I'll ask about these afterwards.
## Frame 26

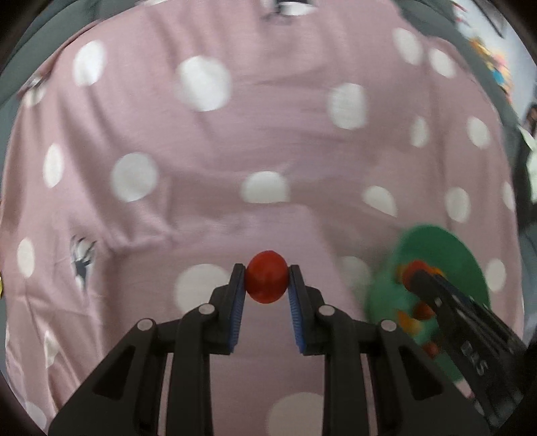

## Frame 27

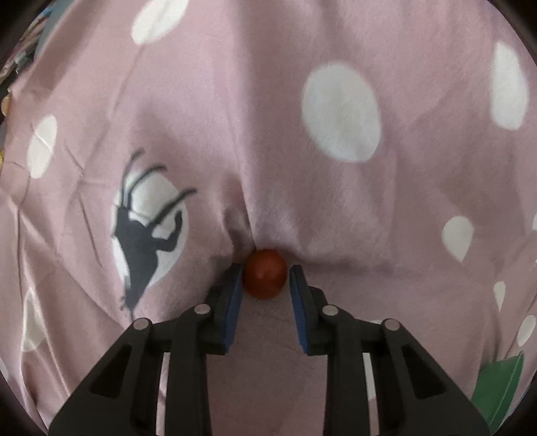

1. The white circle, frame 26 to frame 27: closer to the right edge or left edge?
Right edge.
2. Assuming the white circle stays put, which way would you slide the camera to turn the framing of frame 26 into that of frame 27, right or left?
Left.
